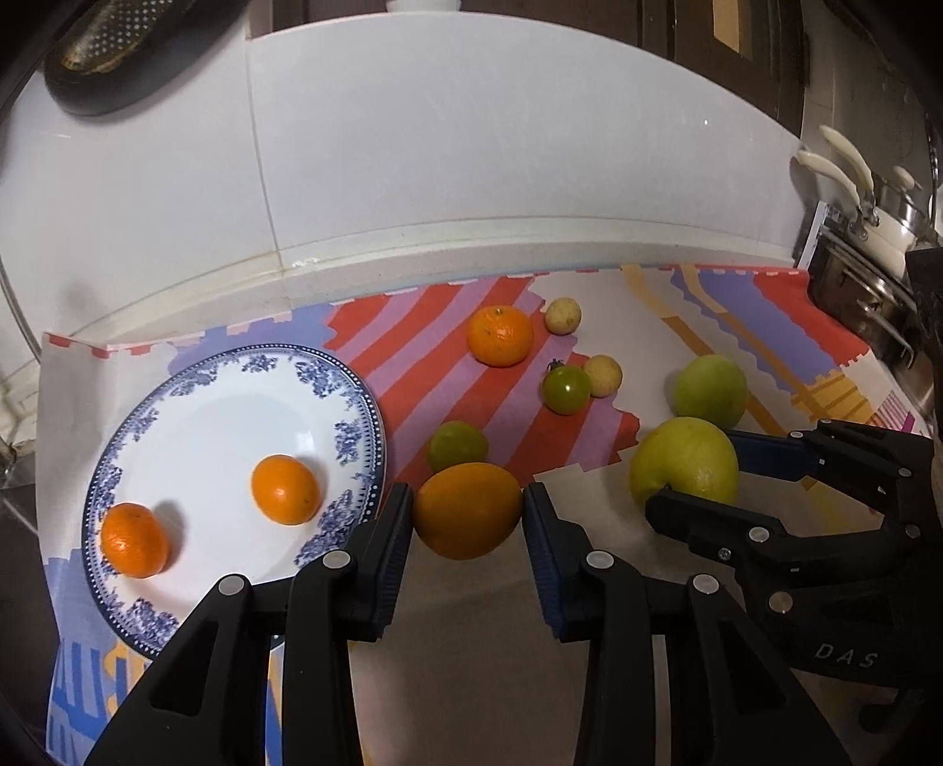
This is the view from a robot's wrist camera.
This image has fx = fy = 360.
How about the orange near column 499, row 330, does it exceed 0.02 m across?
Yes.

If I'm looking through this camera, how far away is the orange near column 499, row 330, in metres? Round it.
About 0.22 m.

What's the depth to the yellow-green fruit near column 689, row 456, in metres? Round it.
About 0.12 m.

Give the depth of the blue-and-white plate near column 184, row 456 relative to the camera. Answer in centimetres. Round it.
About 18 cm.

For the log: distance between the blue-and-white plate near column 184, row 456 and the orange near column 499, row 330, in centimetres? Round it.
About 22 cm.

